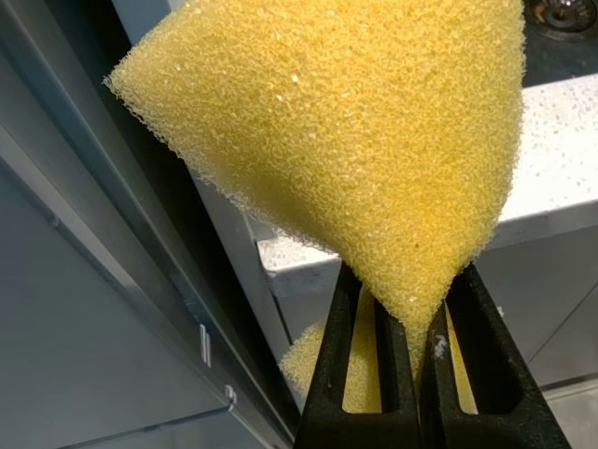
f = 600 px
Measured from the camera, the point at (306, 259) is fifteen inches away.
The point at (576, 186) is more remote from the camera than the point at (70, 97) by seven inches.
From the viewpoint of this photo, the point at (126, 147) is ten inches away.
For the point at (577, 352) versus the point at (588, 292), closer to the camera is the point at (588, 292).
